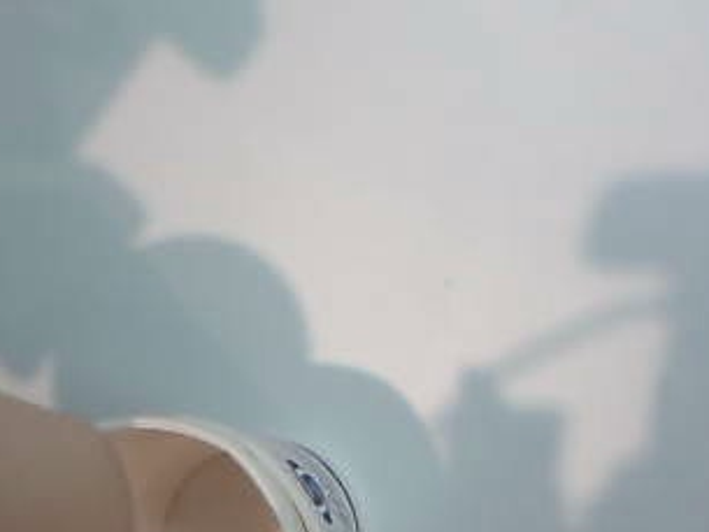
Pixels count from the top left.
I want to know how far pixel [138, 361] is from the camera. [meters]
0.332 m
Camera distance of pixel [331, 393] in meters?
0.319 m
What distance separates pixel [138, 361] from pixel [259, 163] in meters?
0.073 m
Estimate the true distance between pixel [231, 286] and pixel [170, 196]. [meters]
0.036 m
